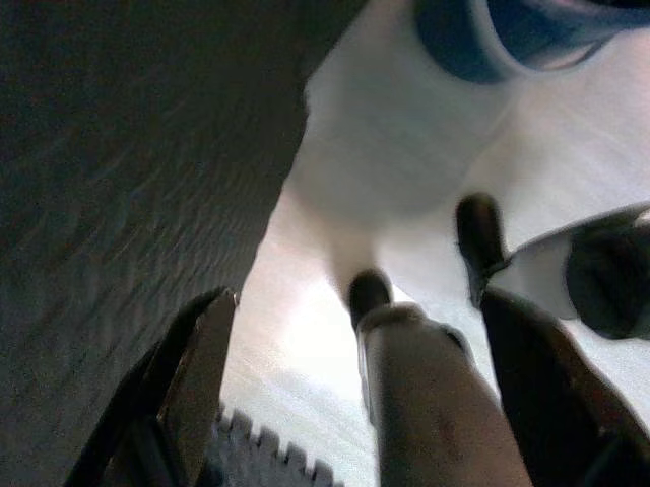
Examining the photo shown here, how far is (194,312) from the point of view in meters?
0.092

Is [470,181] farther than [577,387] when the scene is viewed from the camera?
Yes

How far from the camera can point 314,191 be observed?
0.631 m

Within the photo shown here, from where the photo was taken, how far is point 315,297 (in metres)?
0.652

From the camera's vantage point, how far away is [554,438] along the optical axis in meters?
0.077

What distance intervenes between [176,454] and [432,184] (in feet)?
1.949

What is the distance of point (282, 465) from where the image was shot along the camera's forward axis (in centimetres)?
69.7

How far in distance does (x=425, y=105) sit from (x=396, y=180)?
11.7 cm

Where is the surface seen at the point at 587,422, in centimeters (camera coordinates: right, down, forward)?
(4.3, 3.0, 6.7)

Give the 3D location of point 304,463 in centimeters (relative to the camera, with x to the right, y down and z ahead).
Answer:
(-3.7, 36.5, 67.4)

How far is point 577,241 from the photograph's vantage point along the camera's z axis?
32.1 centimetres

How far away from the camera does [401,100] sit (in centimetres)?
60.3

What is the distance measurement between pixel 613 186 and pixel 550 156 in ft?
0.351

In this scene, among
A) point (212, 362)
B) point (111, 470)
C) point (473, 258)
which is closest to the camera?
point (111, 470)

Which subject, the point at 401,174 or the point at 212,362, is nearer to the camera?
the point at 212,362

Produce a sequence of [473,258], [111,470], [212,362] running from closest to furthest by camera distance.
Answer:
1. [111,470]
2. [212,362]
3. [473,258]

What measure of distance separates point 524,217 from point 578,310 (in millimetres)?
330

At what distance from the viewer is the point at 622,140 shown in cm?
60.9

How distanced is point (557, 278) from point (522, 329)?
0.953ft

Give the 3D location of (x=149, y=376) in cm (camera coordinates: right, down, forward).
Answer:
(-3.2, 2.4, 7.3)

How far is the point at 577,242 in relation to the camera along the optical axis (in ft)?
1.052

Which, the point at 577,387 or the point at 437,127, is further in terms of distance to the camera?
the point at 437,127

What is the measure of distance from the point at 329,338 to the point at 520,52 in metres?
0.474
